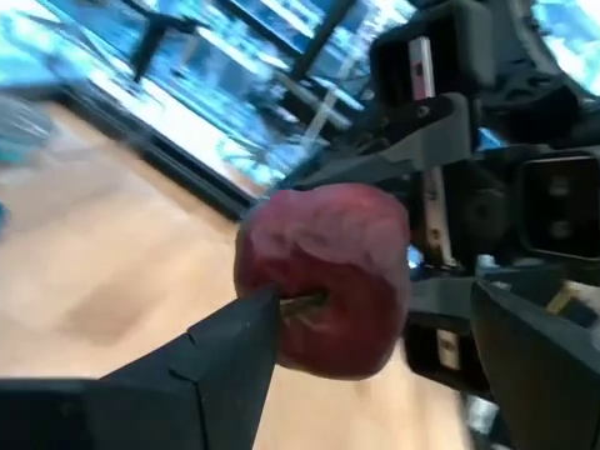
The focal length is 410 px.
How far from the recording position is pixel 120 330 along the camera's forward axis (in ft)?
1.213

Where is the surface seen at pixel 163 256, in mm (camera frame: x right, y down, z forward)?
(-157, 37, 481)

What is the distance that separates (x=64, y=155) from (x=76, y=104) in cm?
14.0

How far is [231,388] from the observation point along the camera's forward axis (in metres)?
0.073

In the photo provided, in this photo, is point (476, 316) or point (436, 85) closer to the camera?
point (476, 316)

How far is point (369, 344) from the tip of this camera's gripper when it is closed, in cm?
1.9

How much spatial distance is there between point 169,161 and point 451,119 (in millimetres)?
535

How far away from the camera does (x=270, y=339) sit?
94 mm

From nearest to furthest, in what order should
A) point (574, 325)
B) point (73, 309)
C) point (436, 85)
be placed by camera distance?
point (574, 325) < point (436, 85) < point (73, 309)

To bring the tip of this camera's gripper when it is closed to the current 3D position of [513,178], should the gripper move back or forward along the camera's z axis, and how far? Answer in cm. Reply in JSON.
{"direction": "forward", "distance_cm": 7.4}

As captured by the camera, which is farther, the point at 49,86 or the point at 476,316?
the point at 49,86

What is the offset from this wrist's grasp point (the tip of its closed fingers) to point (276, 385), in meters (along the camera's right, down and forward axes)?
(-0.043, 0.149, 0.319)

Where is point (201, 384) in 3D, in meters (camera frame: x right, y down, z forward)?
(-0.015, 0.024, 0.061)

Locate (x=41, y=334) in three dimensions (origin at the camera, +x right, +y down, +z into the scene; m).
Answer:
(-0.197, 0.084, 0.324)

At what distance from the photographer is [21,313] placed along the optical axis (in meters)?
0.327

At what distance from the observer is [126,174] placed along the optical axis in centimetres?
56.6

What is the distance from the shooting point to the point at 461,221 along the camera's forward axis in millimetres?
196

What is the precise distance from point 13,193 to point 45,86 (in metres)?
0.243

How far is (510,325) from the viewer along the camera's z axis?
0.080 meters

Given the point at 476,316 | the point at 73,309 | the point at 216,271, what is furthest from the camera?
the point at 216,271

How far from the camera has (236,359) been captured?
75mm

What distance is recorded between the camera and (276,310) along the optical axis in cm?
9.9

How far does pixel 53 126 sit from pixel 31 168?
10.8 cm

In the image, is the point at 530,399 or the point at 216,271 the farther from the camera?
the point at 216,271

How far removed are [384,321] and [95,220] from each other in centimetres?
42.0

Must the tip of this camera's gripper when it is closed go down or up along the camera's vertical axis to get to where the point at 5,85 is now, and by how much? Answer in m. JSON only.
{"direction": "up", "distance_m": 0.192}
